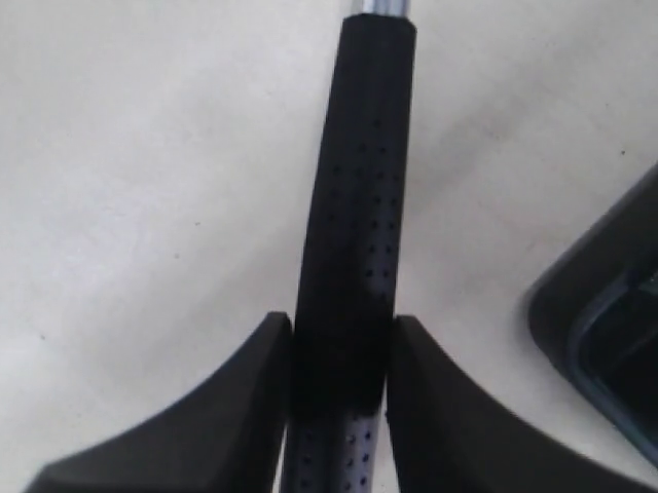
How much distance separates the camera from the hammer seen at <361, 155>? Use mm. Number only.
117
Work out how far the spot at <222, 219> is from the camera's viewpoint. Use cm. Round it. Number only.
14
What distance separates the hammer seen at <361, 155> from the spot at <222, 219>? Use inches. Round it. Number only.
2
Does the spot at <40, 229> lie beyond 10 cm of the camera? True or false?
True
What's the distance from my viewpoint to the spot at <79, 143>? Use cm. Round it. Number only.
13
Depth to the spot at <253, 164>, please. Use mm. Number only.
136
